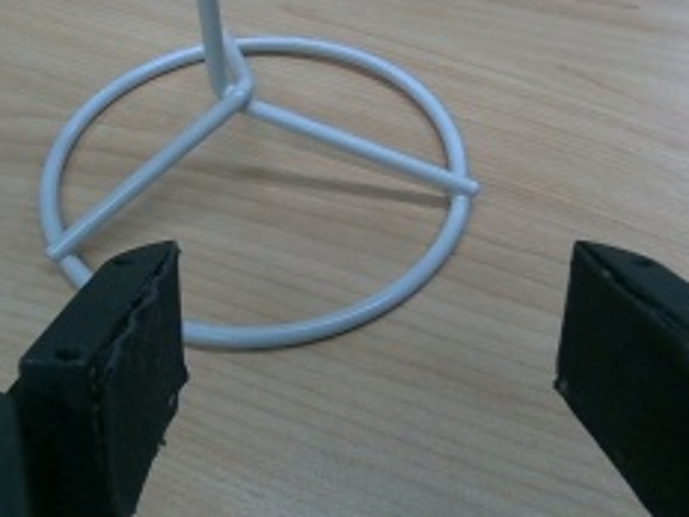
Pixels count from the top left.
**Compute the depth of the spot at pixel (402, 206) in camera coordinates.
[a] 20 centimetres [b] 13 centimetres**
a

**The spot at pixel (577, 144) and the spot at pixel (616, 503): which one is nearer to the camera?
[a] the spot at pixel (616, 503) [b] the spot at pixel (577, 144)**
a

**In terms of distance from the camera, does the spot at pixel (173, 331) exceed the spot at pixel (432, 310)?
[a] No [b] Yes**
a

**Distance of the spot at pixel (613, 447) from the lens?
[a] 5 centimetres [b] 9 centimetres**
b

**Please tell me the depth of the spot at pixel (247, 188) as seen from the camera.
[a] 20 centimetres [b] 10 centimetres**
a

